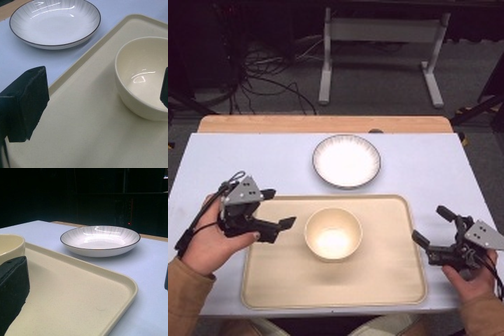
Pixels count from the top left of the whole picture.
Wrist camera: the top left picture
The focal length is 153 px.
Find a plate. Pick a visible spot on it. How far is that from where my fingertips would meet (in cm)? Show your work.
Where the fingertips would meet: pixel (101, 77), depth ≈ 10.8 cm
Plate: pixel (55, 22), depth ≈ 34.2 cm
Ahead = object depth - fingertip depth = 34.2 - 10.8 = 23.4 cm
Right of the fingertips ≈ -9.4 cm
Down from the fingertips ≈ -13.4 cm
Straight-line distance = √(ahead² + right² + down²) = √(23.4² + (-9.4)² + (-13.4)²) = 28.6 cm
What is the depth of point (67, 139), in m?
0.196
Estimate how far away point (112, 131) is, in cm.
20.3
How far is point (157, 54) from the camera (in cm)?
23.2
